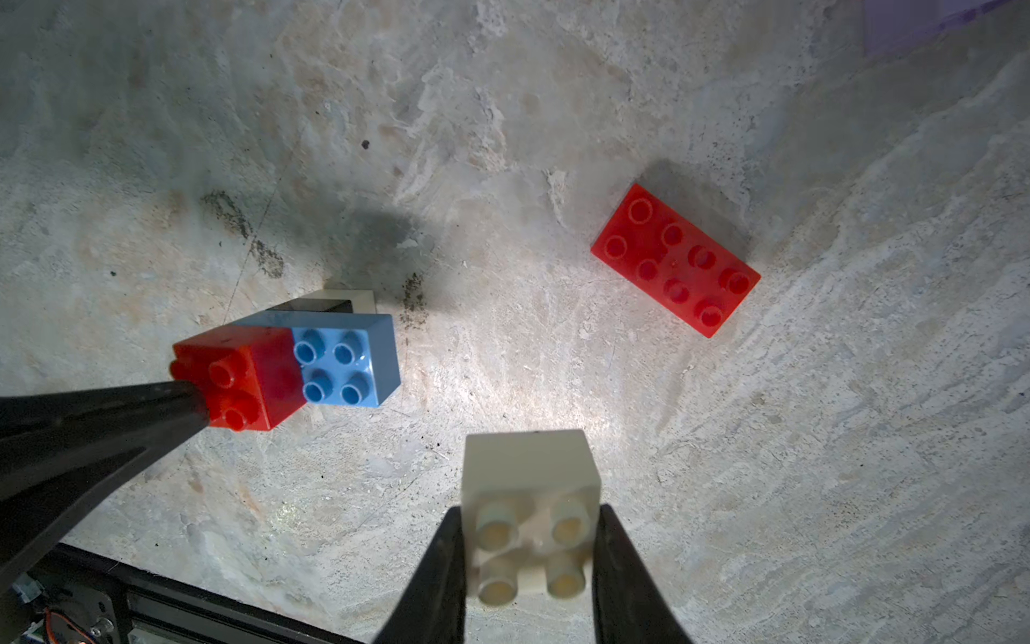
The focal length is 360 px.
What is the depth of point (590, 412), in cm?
19.3
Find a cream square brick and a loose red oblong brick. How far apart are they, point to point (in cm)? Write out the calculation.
Cream square brick: pixel (530, 486), depth ≈ 8.4 cm
Loose red oblong brick: pixel (675, 263), depth ≈ 14.9 cm
Gap in the image plane ≈ 8.4 cm
Depth gap = 14.9 - 8.4 = 6.5 cm
Straight-line distance = √(gap in the image plane² + depth gap²) = √(8.4² + 6.5²) = 10.6 cm
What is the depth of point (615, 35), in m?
0.151
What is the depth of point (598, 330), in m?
0.181
